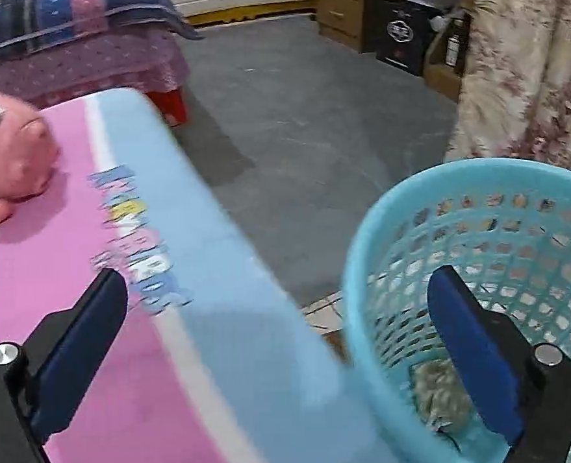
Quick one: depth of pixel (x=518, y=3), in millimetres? Roughly 469 millimetres.
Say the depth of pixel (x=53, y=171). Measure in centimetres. Roughly 27.7 centimetres.
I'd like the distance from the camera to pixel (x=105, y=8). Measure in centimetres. Roughly 78.6 centimetres.
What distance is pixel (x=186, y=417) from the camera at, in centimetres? Roughly 15.8 centimetres.
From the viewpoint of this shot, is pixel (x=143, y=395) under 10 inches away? Yes.
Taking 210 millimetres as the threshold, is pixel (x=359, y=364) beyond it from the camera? No.
